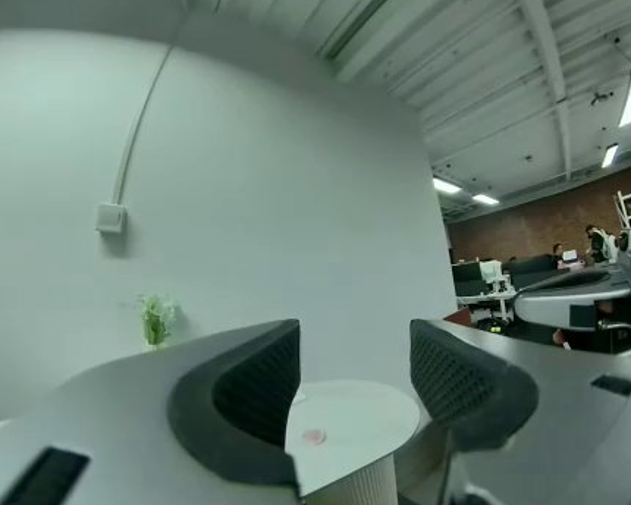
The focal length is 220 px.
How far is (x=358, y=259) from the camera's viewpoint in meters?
1.12

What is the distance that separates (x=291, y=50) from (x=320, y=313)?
5.065 feet

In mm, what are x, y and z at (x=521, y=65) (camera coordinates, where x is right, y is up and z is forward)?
(1713, 1555, 954)

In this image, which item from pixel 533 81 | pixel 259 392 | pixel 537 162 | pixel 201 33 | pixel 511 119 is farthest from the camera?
pixel 537 162

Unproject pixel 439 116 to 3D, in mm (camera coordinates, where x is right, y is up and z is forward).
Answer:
(1283, 1421, 1819)

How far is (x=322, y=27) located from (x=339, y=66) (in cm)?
29.4

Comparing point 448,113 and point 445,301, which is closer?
point 445,301

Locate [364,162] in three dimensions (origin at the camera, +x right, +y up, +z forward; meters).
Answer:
(0.292, 0.550, 1.252)

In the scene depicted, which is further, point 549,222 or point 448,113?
point 549,222

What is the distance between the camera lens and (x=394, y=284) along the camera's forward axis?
1221 mm

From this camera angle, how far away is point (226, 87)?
0.86 metres

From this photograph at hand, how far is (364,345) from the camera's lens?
1.06 meters

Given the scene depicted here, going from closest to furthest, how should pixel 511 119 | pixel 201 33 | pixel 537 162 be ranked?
1. pixel 201 33
2. pixel 511 119
3. pixel 537 162

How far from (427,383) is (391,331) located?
3.922ft

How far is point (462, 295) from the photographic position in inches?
121.30

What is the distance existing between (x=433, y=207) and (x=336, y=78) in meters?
1.23

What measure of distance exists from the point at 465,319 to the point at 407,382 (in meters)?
0.79

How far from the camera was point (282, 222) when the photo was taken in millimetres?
943

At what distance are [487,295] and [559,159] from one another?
10.025ft

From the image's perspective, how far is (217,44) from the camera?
84.0cm

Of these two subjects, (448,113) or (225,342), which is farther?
(448,113)

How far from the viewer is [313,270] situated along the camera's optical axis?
38.89 inches

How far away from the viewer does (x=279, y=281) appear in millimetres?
907
